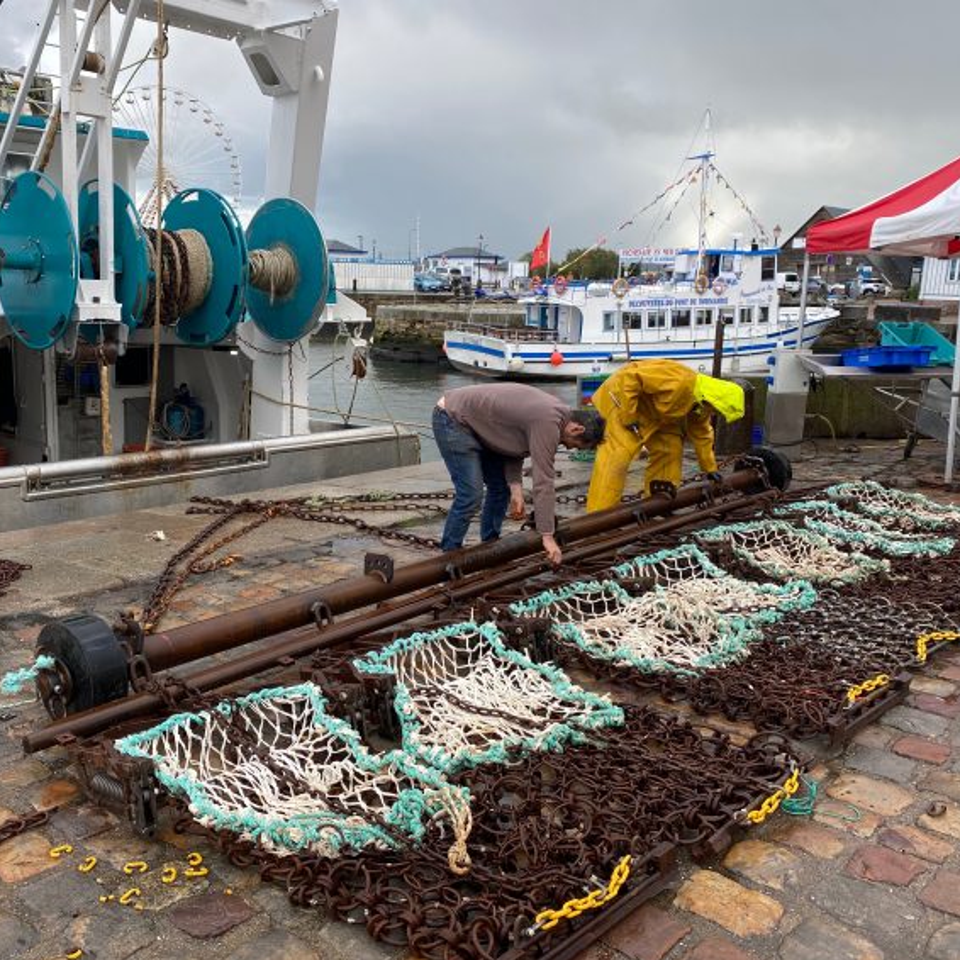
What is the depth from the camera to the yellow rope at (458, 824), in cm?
315.2
